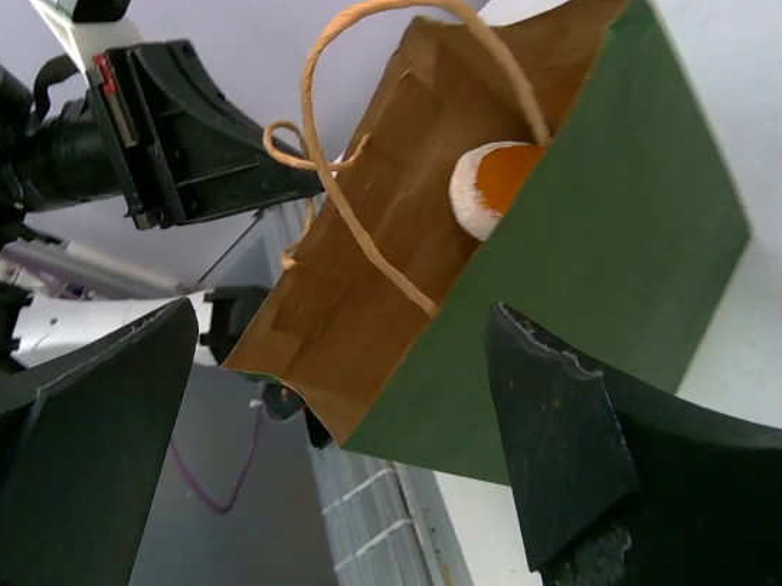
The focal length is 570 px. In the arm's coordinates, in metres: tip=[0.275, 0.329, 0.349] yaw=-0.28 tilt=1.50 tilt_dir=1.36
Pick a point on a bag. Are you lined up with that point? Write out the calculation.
Bag: pixel (624, 233)
Spot straight below the gripper: (712, 492)
Error right in the picture: about 0.039 m (measured parallel to the ground, though from here the point appears left of the landing spot)
Error up in the picture: about 0.082 m
Picture right, in the arm's axes = (cos(yaw), sin(yaw)) = (cos(-0.28), sin(-0.28)) = (0.961, -0.276)
Picture up, in the arm's axes = (-sin(yaw), cos(yaw)) = (0.276, 0.961)
Move = error right * picture right + error up * picture up = 0.039 * (0.961, -0.276) + 0.082 * (0.276, 0.961) = (0.060, 0.068) m
Target = tip + move = (0.275, 0.329) + (0.060, 0.068) = (0.335, 0.397) m
Length of the move = sqrt(0.060^2 + 0.068^2) = 0.091 m
Lined up (within 0.02 m)? 0.091 >= 0.02, so no
